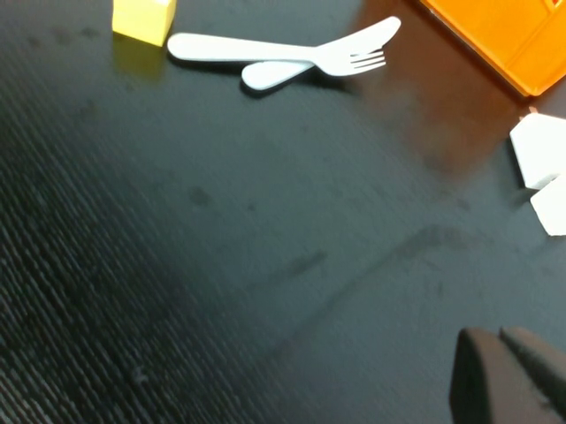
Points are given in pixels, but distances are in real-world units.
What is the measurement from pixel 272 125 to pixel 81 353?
7.63 inches

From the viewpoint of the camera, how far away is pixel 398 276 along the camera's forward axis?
0.340m

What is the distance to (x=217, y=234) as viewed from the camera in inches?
12.46

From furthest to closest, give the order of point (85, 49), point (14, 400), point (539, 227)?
point (539, 227) → point (85, 49) → point (14, 400)

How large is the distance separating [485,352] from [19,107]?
0.306m

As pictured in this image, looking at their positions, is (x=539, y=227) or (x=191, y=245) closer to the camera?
(x=191, y=245)

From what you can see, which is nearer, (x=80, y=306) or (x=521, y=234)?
(x=80, y=306)

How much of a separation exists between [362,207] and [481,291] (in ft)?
0.311

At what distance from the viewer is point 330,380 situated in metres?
0.292

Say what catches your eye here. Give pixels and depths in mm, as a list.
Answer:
- knife [275,74]: 394 mm
- fork [266,49]: 398 mm
- holder [504,36]: 461 mm

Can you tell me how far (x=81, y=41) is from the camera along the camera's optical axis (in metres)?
0.359

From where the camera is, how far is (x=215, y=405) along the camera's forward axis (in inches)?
10.54

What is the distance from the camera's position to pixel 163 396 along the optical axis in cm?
26.3

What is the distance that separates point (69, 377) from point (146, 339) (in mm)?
39

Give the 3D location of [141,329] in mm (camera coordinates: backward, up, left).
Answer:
(-276, -54, 72)

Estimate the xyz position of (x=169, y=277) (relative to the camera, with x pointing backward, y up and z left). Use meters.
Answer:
(-0.294, -0.030, 0.061)

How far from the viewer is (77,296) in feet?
0.902

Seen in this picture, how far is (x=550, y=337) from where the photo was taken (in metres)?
0.351
